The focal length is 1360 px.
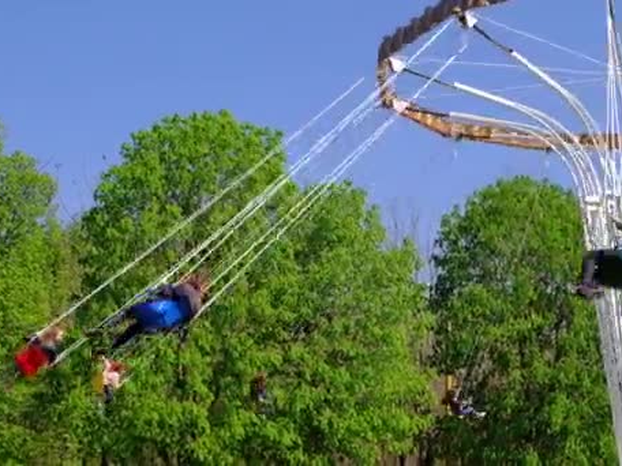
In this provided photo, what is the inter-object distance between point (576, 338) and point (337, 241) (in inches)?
359

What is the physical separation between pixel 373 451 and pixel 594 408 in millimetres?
7760

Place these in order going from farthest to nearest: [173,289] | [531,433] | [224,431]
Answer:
[531,433] > [224,431] > [173,289]

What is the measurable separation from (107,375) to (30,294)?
22526mm

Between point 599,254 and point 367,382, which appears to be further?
point 367,382

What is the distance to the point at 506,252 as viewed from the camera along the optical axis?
154ft

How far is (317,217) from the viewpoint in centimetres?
4131

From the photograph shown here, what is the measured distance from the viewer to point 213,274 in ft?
127

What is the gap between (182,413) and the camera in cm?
3740

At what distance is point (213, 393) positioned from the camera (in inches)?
1526

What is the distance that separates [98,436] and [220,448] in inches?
151

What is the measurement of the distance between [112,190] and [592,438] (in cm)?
1695

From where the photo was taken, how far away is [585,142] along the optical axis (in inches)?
934

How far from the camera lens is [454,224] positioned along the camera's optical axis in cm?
4927

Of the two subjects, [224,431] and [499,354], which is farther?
[499,354]

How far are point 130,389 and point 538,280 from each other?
16.3 meters

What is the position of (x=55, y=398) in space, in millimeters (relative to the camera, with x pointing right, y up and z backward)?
(-7618, -4937, -40495)

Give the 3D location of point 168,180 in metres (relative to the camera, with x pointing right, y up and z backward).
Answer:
(-4.31, 1.59, -41.07)

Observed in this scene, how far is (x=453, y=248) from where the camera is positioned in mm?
48928

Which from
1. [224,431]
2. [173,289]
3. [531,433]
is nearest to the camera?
[173,289]

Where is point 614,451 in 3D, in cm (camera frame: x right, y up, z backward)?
(945, -681, -4205)

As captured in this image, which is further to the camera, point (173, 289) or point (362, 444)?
point (362, 444)

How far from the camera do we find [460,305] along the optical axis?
46.9 m
